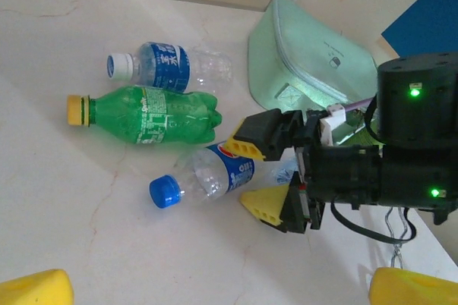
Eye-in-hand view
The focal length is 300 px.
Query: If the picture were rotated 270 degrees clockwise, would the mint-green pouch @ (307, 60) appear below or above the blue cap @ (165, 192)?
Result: above
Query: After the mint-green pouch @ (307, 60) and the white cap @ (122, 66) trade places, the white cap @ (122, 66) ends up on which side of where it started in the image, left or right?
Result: right
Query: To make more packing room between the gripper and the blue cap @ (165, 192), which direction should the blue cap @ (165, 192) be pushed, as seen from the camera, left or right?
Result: left
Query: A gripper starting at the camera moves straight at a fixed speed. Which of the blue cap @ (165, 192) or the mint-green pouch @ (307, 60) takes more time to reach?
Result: the mint-green pouch
